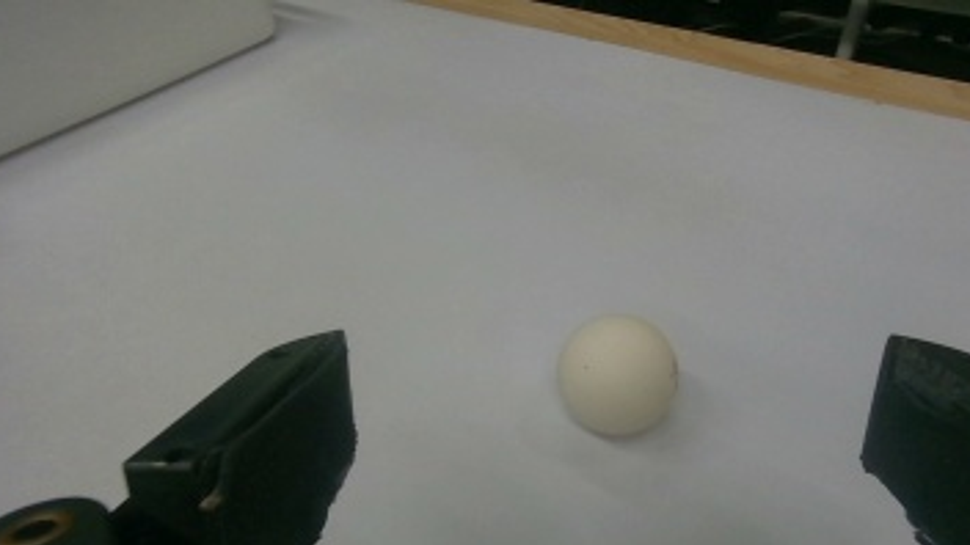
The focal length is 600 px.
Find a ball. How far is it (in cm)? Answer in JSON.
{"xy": [621, 375], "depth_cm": 18.6}
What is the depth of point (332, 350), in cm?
8.4
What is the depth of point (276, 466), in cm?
7.0
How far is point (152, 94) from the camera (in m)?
0.412
